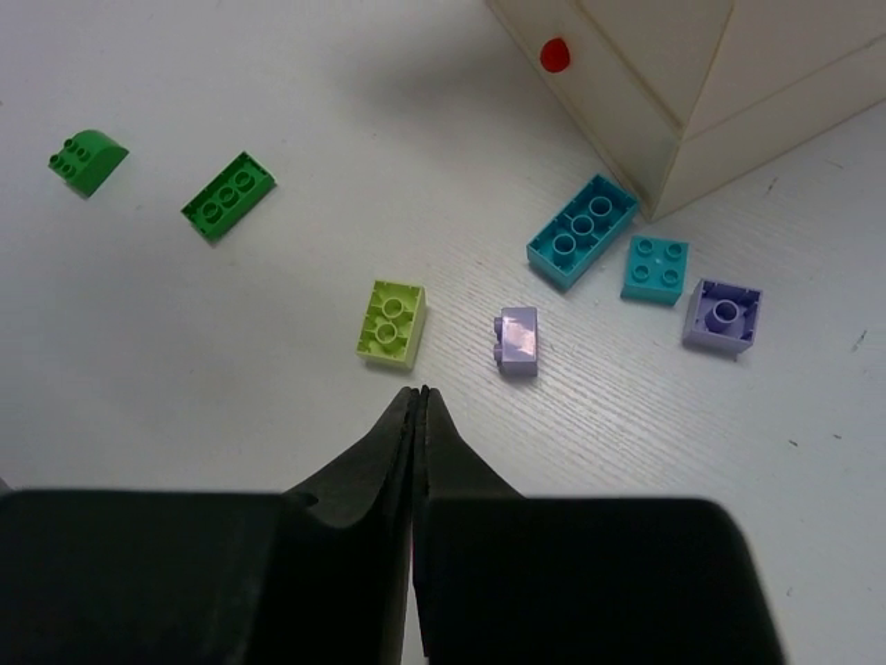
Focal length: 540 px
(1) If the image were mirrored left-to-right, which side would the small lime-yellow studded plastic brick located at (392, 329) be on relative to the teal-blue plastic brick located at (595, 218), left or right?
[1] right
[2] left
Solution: 1
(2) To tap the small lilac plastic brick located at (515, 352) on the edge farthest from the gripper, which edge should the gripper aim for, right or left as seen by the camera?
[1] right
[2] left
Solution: 1
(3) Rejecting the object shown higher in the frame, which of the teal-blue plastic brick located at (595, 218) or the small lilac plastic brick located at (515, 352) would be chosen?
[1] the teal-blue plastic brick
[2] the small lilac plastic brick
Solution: 2
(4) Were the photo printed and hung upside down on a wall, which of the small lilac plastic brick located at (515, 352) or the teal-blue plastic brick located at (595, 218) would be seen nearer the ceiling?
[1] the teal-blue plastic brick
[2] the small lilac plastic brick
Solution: 2
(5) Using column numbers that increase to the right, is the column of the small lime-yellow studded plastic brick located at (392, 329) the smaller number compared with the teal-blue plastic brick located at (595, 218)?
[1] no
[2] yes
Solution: 2
